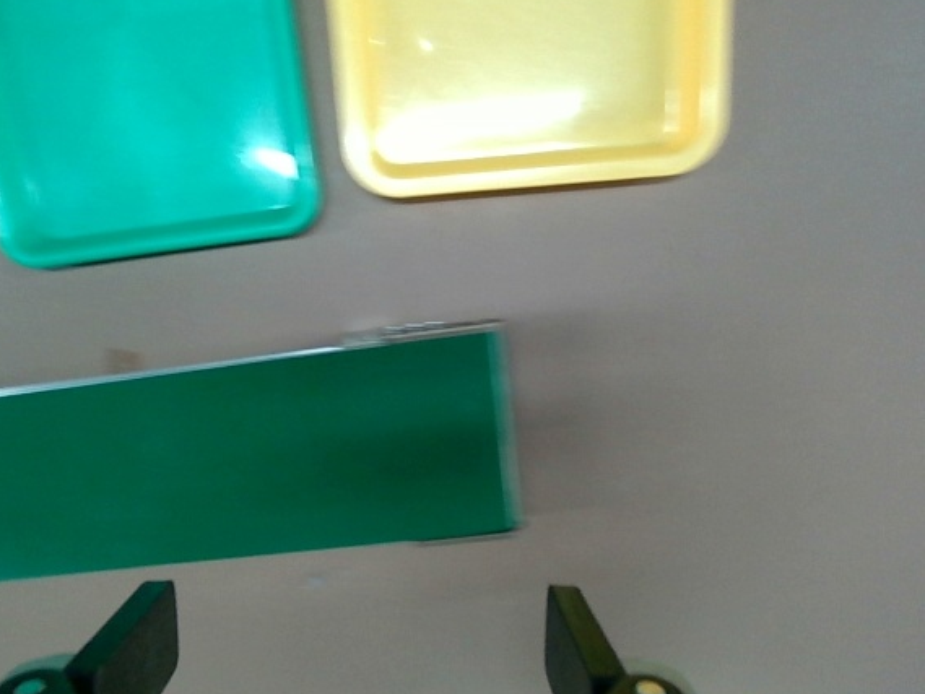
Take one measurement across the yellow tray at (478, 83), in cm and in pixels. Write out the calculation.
Actual size ≈ 27.3 cm
Edge pixels: (337, 88), (729, 88)
Size in pixels = 729 - 337 = 392 px
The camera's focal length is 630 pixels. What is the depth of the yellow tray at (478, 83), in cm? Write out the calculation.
Distance from the camera = focal length × actual size / size in pixels = 630 × 27.3 / 392 = 43.9 cm
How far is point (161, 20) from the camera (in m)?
0.460
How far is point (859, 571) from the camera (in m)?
0.528
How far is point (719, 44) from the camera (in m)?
0.425
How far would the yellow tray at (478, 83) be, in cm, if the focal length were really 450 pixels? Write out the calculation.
Distance from the camera = focal length × actual size / size in pixels = 450 × 27.3 / 392 = 31.3 cm
